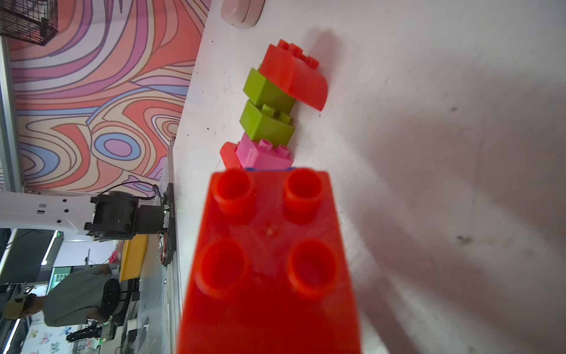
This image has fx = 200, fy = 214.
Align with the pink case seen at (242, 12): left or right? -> Left.
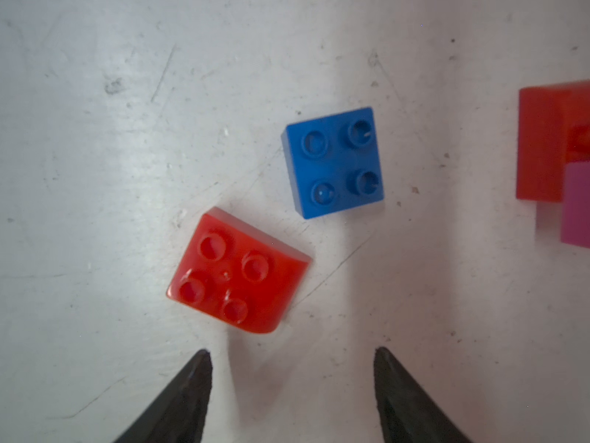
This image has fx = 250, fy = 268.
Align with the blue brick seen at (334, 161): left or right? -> Right.
